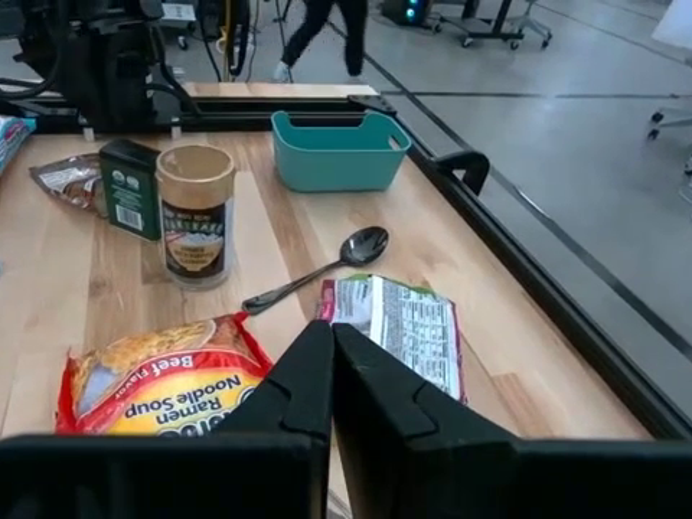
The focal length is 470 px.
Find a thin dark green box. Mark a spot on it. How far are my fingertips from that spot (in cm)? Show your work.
Where the fingertips would meet: at (334, 340), depth ~ 10.9 cm
Thin dark green box: at (129, 188), depth ~ 42.2 cm
Ahead = object depth - fingertip depth = 42.2 - 10.9 = 31.3 cm
Right of the fingertips ~ -15.4 cm
Down from the fingertips ~ -8.4 cm
Distance = sqrt(ahead**2 + right**2 + down**2) = sqrt(31.3**2 + (-15.4)**2 + (-8.4)**2) = 35.9 cm
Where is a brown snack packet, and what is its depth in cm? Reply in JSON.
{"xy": [64, 179], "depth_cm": 50.6}
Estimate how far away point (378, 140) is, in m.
0.613
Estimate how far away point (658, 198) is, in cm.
258.4
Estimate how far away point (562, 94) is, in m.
3.782
